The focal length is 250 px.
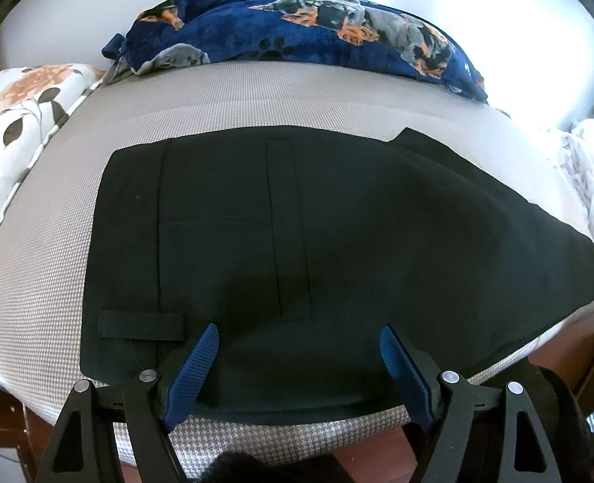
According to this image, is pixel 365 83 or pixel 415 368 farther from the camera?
pixel 365 83

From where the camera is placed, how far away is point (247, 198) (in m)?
0.140

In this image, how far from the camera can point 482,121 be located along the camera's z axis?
413 mm

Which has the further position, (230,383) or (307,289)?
(307,289)

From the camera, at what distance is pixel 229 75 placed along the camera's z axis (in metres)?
0.325

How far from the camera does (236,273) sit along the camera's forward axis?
0.122 m

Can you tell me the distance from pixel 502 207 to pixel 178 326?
0.290m

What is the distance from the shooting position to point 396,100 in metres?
0.344

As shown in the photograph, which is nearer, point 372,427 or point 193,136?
point 372,427

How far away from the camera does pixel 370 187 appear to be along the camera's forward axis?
0.528 feet

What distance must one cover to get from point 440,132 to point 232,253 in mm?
360

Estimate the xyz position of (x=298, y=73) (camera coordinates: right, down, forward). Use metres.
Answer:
(0.002, -0.273, 0.347)

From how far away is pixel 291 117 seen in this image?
10.46 inches

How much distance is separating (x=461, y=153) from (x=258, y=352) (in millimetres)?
362

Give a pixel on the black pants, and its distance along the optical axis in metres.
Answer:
(318, 241), 0.138 metres

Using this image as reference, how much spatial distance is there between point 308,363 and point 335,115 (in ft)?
0.905

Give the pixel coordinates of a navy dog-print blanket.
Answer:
(297, 28)

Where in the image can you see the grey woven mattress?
[255,98]

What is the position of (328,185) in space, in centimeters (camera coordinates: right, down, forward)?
(1.9, -3.5, 15.5)

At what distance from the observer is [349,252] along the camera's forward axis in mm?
139

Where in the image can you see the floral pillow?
(14, 114)
